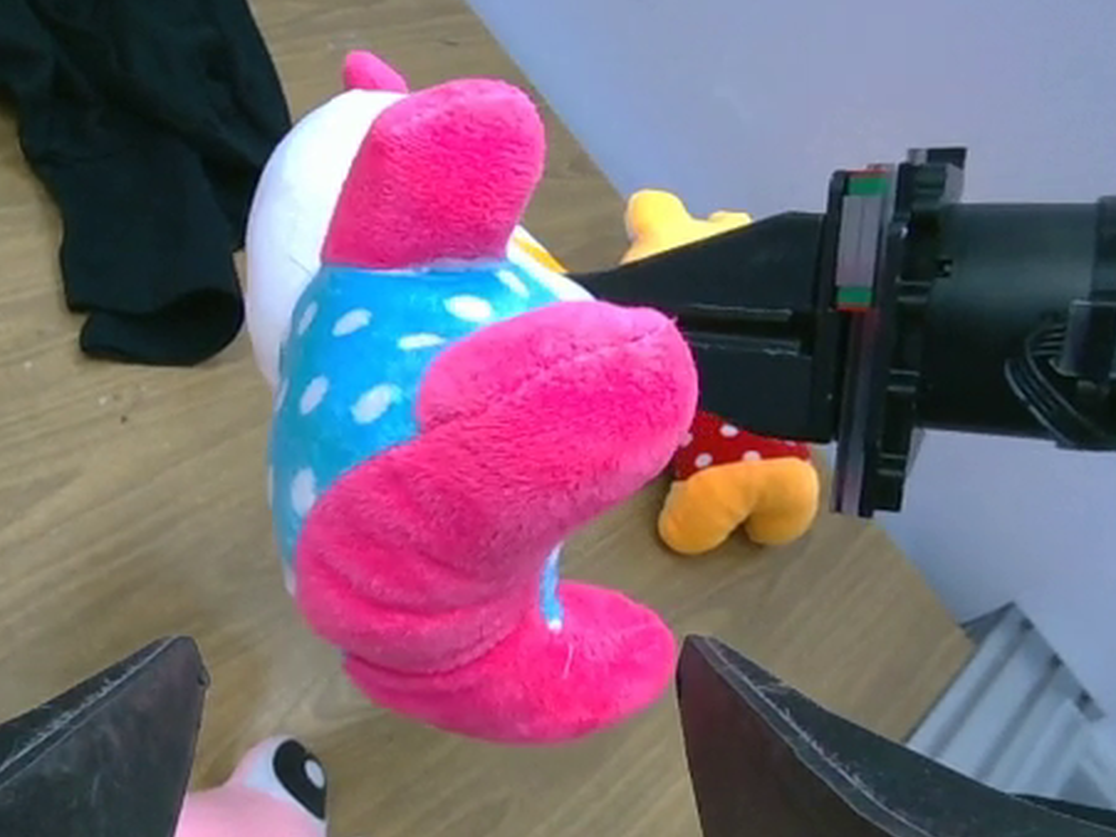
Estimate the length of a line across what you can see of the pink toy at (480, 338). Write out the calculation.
Actual size ≈ 12.4 cm
Edges: (448, 729), (501, 83)
Apparent size = √((501 − 448)² + (729 − 83)²) = 648 px
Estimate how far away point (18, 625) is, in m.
0.35
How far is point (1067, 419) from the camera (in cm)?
21.9
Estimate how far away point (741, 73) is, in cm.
62.1
